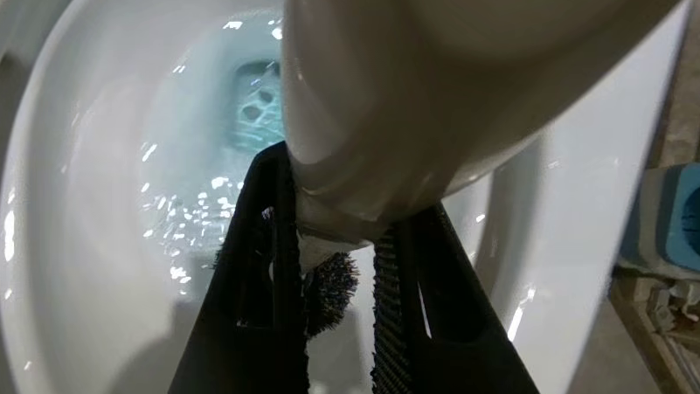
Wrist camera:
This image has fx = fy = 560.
Between the spot at pixel (613, 370) and the spot at pixel (586, 128), the one that comes first in depth is the spot at pixel (586, 128).
Looking through the camera, the spot at pixel (229, 175) is about four hundred twenty-one millimetres away.
Relative to the camera, the spot at pixel (3, 287) sits at a depth of two hundred seventy-five millimetres.
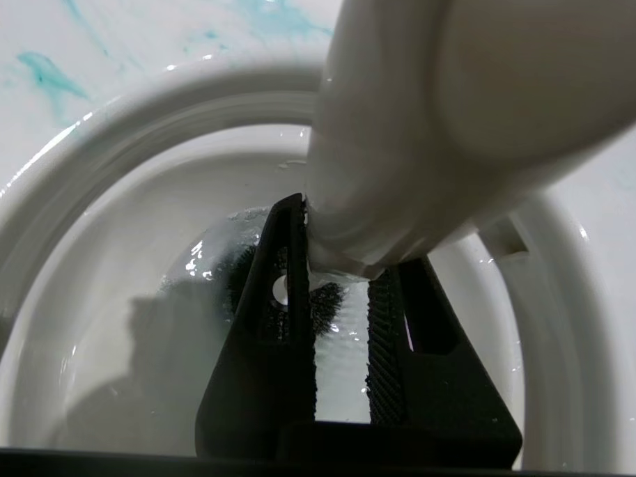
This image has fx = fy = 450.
Between the spot at pixel (634, 373) and the spot at pixel (529, 418), the one that comes first in depth is the spot at pixel (634, 373).
Looking through the camera, the spot at pixel (46, 42) is about one hundred sixty millimetres away.
Relative to the camera, the spot at pixel (177, 84) sits at a depth of one hundred seventy-five millimetres.
